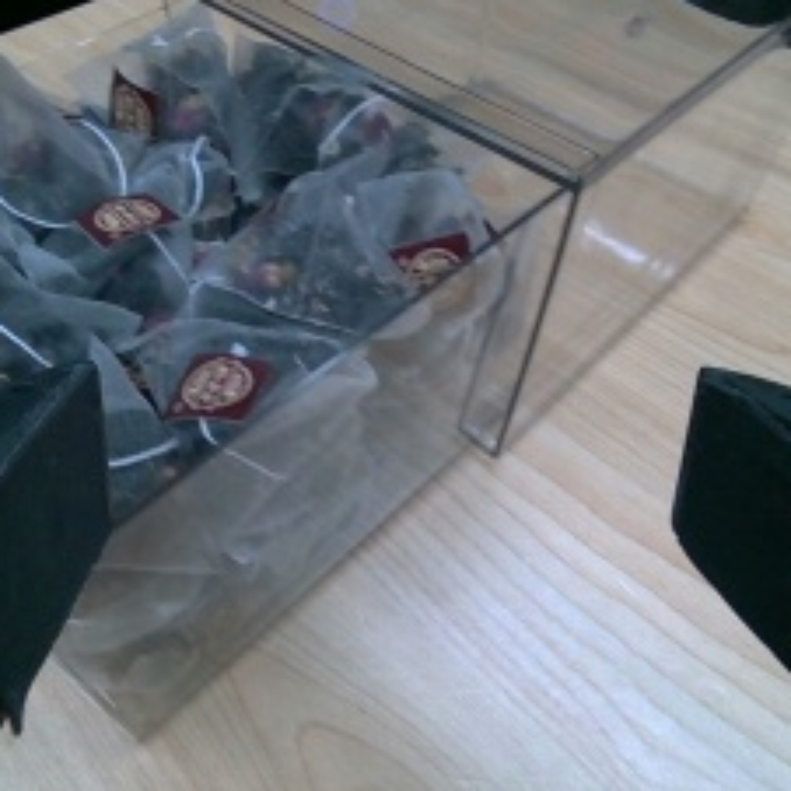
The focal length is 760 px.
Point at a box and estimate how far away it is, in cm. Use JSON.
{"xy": [589, 89], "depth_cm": 36.3}
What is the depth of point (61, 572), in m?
0.083
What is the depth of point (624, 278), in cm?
25.1
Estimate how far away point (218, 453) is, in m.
0.138
